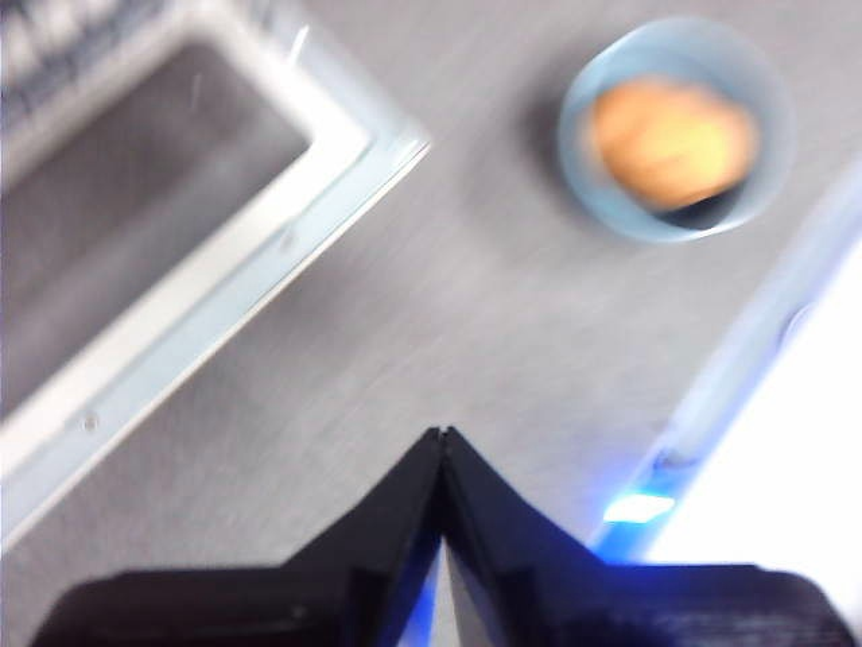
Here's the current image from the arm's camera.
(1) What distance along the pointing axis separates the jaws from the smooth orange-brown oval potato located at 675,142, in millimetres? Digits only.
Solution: 252
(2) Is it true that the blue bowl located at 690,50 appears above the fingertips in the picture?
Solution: Yep
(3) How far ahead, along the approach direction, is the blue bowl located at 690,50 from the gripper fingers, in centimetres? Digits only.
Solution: 34.2
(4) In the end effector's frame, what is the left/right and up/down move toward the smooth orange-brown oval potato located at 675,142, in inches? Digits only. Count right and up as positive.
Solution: [5.1, 1.8]
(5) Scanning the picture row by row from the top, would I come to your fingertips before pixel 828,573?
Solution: Yep
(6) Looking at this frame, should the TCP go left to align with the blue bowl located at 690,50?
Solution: Nope
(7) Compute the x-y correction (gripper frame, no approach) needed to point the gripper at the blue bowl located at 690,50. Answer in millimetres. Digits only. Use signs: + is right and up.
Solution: [165, 99]
